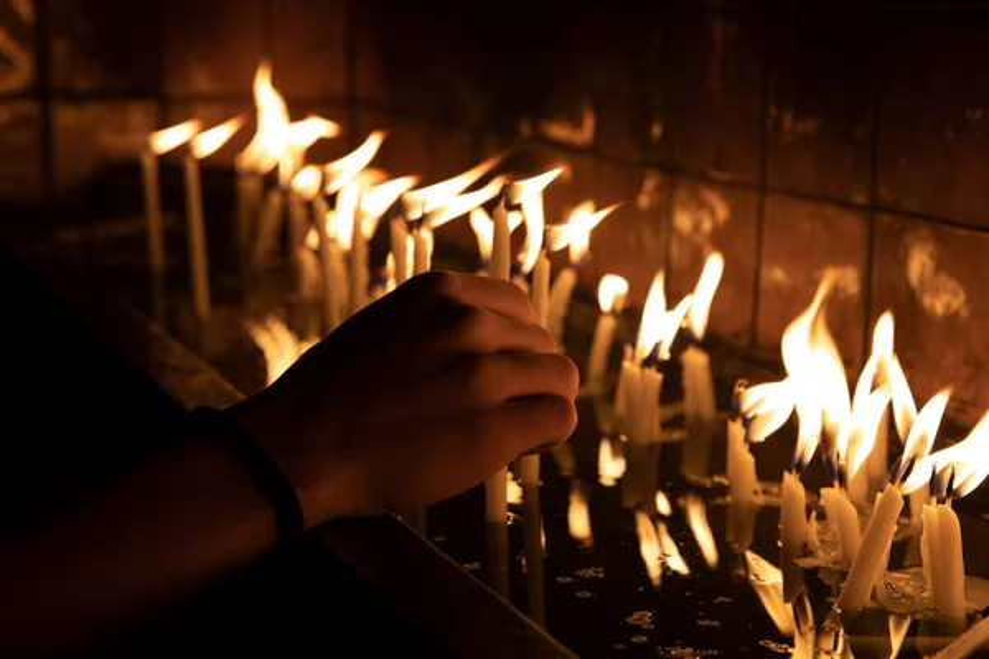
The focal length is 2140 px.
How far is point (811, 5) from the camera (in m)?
1.358
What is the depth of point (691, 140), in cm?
152.0
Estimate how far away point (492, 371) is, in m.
0.895
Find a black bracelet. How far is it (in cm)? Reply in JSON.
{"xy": [256, 470], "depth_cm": 87.8}
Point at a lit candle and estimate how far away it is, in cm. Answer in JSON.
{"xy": [501, 274], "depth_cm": 107.4}
